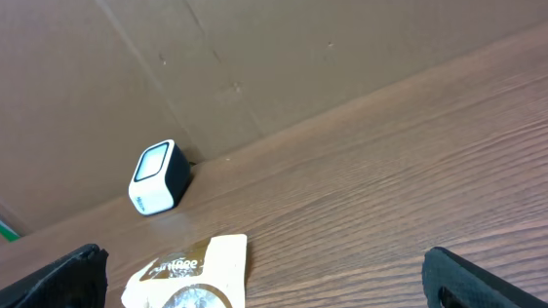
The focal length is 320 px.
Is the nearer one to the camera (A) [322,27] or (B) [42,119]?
(A) [322,27]

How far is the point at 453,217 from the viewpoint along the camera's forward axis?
29.3 cm

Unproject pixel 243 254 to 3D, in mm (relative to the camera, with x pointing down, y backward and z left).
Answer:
(113, -356, 34)

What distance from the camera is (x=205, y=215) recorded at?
0.508 metres

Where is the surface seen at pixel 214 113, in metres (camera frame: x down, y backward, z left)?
(-0.083, -0.642, 0.122)

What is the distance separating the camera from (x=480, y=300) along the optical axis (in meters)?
0.071

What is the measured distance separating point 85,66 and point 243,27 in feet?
1.083

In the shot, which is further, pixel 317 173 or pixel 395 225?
pixel 317 173

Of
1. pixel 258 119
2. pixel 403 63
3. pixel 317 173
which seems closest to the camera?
pixel 317 173

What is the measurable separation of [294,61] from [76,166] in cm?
58.3

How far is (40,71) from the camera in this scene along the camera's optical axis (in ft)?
2.067

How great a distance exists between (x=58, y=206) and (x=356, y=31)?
0.854m

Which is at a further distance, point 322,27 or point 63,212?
point 63,212

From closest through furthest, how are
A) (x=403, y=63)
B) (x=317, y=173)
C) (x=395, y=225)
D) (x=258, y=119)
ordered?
(x=395, y=225) → (x=317, y=173) → (x=403, y=63) → (x=258, y=119)

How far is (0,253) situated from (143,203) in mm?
601

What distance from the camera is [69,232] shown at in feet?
2.409

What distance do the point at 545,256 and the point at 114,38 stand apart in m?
0.671

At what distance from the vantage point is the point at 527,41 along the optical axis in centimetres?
48.1

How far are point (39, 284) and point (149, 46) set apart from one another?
1.930ft

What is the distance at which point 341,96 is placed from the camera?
595mm

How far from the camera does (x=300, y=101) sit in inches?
24.02

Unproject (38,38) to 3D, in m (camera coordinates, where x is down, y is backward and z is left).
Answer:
(-0.222, -0.592, 0.451)

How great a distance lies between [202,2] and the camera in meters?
0.531
